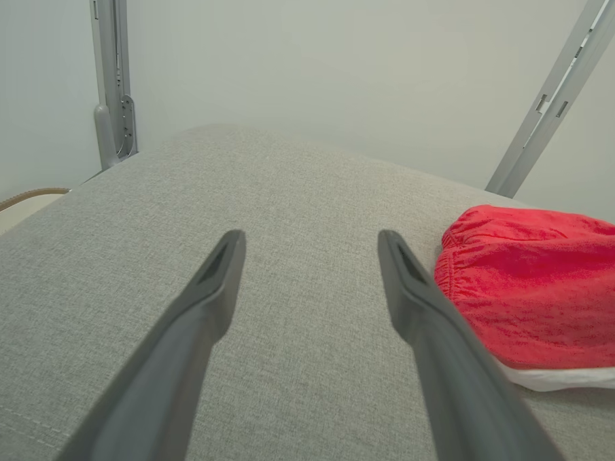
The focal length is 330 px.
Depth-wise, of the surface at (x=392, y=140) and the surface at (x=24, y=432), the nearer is the surface at (x=24, y=432).
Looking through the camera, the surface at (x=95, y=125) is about seven hundred fifty-four millimetres away.
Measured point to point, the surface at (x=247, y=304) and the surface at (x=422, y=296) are one hundred eighty-three millimetres apart.
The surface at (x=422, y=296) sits seventy-nine millimetres from the camera.
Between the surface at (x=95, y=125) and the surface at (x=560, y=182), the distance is one thousand one hundred ten millimetres.
